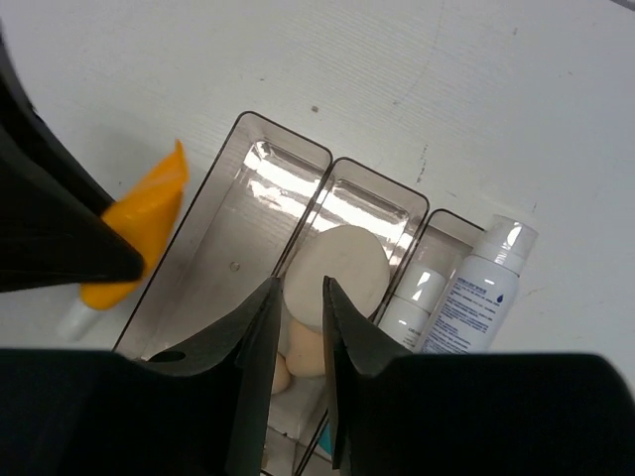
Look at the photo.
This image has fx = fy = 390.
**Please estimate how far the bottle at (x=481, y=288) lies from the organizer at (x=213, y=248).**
21.9 centimetres

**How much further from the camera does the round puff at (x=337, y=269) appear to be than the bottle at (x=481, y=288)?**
4.7 centimetres

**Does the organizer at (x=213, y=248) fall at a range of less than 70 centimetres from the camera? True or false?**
true

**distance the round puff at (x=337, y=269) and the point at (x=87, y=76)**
29.0 centimetres

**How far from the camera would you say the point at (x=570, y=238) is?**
34.3 centimetres

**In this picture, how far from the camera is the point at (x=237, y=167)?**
34.6 centimetres

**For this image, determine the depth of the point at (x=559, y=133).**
35.0 centimetres

